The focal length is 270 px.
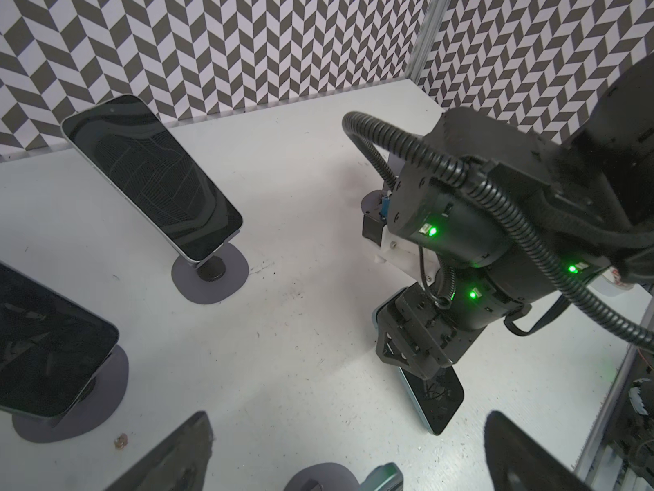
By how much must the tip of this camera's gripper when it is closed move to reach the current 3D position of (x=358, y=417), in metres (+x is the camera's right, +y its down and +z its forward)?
(0.030, 0.117, 0.197)

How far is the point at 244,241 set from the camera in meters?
0.386

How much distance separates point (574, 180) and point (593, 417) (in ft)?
1.300

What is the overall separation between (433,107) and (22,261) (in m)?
0.783

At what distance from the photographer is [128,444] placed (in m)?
0.246

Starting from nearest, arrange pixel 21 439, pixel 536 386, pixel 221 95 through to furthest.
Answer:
pixel 21 439 → pixel 536 386 → pixel 221 95

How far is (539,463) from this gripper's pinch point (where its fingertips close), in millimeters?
56

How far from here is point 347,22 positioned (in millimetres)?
584

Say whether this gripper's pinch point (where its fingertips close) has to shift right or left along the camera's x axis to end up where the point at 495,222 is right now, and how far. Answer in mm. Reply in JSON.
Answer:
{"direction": "right", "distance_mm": 79}

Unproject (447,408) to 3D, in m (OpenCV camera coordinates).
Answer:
(0.135, 0.170, 0.288)

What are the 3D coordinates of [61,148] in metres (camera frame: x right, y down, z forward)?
(-0.379, -0.127, 0.433)

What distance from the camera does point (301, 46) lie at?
56.2 cm

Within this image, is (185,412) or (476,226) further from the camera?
(185,412)

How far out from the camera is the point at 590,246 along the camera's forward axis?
12.4 centimetres

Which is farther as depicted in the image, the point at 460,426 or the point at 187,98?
the point at 187,98

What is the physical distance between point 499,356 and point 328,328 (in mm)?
240

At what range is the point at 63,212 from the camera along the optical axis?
363 mm

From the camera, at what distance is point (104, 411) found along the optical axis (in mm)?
256

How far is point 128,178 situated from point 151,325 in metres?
0.145

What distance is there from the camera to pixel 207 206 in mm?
294

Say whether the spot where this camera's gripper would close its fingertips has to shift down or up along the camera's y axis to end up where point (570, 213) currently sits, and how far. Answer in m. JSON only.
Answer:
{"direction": "up", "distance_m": 0.072}

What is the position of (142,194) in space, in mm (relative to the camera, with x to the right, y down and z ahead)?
(-166, -42, 266)

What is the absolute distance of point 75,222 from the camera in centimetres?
35.8

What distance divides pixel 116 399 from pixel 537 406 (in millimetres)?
481

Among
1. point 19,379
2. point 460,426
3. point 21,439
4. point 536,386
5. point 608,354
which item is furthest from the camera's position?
point 608,354

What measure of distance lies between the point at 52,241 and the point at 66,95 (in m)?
0.199

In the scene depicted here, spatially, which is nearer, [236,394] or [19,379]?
[19,379]
